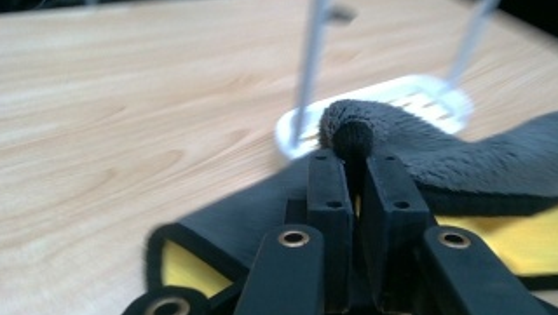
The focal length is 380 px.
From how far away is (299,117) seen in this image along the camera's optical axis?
8.51 inches

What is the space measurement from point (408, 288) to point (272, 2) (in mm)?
444

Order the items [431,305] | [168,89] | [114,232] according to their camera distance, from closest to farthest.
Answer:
[431,305]
[114,232]
[168,89]

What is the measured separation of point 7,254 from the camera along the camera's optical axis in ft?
0.647

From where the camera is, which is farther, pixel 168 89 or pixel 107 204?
pixel 168 89

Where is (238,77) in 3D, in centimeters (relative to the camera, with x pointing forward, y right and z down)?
(33.2, -3.5, -7.0)

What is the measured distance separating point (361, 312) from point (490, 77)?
313mm

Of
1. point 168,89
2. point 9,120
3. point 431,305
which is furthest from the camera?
point 168,89

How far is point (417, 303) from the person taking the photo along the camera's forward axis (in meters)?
0.073

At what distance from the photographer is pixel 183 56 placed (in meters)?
0.347

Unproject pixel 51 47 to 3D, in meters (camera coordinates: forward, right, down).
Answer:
(0.333, -0.190, -0.092)

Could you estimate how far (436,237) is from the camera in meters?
0.068

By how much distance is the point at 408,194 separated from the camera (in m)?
0.079

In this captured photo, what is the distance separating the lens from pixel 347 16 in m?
0.456

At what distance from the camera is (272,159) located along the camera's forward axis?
26.3 cm

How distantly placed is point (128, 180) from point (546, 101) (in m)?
0.389

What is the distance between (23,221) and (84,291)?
5.7cm

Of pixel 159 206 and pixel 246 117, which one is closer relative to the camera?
pixel 159 206

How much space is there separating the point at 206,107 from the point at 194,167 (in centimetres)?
6.6

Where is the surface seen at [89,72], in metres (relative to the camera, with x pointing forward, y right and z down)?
(0.313, -0.150, -0.068)

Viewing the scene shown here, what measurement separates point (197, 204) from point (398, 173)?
162mm

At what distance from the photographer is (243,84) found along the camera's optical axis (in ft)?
1.069

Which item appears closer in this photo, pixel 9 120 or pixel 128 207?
pixel 128 207
